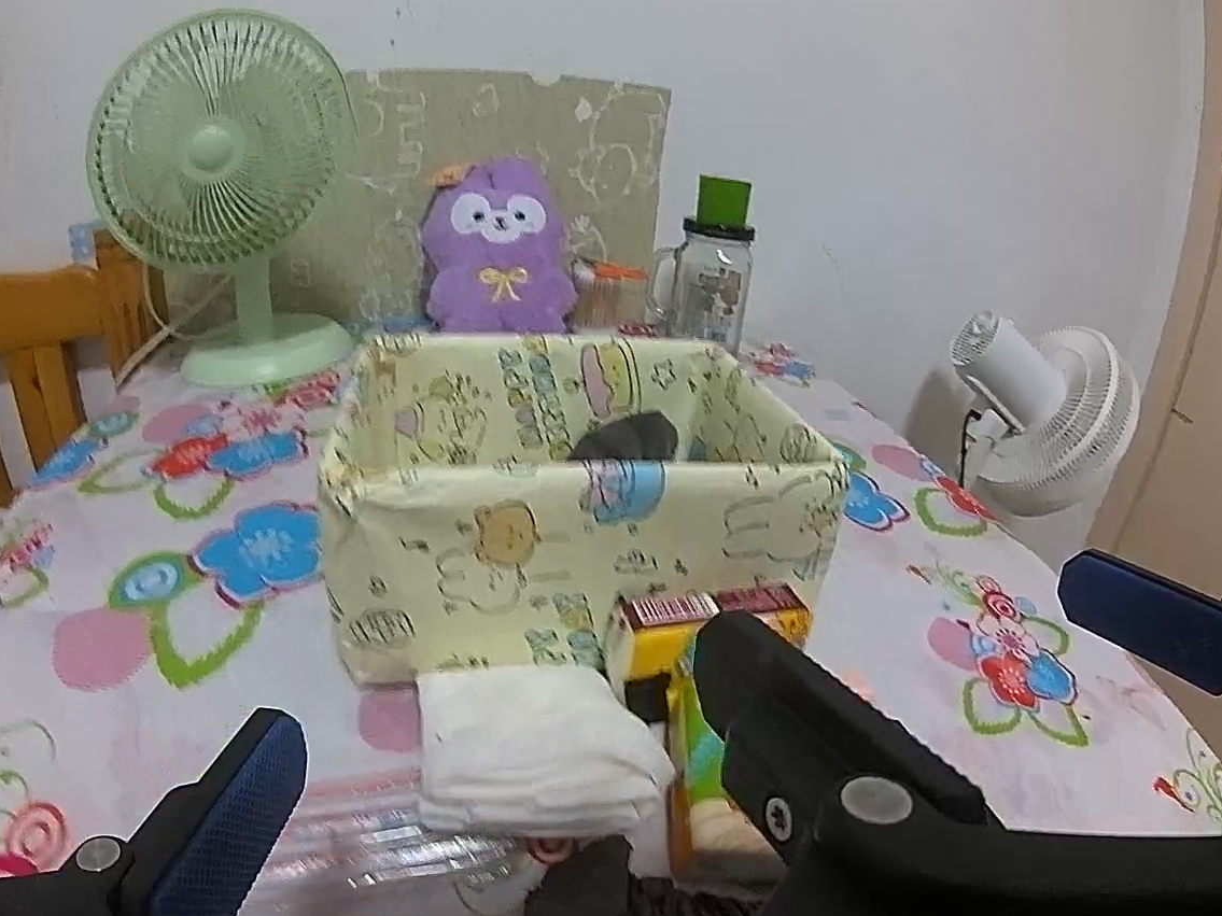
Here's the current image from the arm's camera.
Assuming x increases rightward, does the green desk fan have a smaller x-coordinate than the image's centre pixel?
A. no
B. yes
B

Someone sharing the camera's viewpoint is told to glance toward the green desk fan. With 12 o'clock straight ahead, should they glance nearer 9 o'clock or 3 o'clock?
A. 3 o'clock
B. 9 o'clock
B

